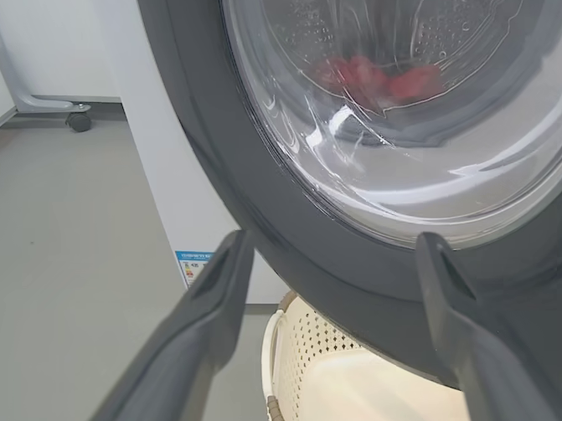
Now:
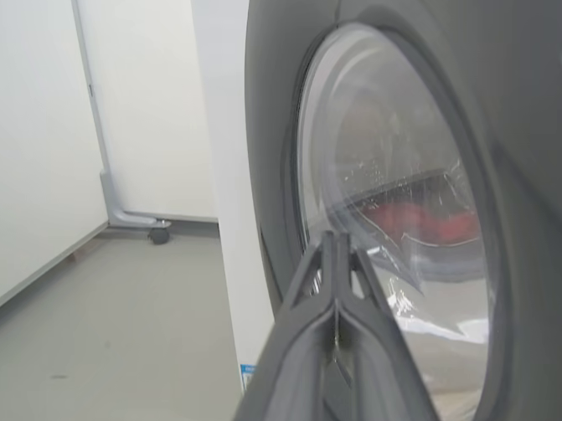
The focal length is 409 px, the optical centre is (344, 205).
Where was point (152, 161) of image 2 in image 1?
[53, 31]
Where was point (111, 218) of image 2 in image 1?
[19, 104]
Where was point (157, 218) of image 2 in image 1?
[72, 102]
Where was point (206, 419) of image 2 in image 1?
[146, 308]
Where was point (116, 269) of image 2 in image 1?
[32, 161]
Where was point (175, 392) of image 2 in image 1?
[111, 283]
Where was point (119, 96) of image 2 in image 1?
out of view
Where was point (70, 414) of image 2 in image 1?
out of view
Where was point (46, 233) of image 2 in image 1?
out of view
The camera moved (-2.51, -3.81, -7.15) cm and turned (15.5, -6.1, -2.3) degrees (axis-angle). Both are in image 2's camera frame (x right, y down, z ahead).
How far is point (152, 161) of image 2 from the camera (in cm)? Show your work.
In image 1: (53, 31)
Lens distortion: too large to triangulate
Estimated depth: about 119.8 cm
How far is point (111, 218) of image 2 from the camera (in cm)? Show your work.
In image 1: (19, 104)
Lens distortion: too large to triangulate
Estimated depth: about 127.4 cm
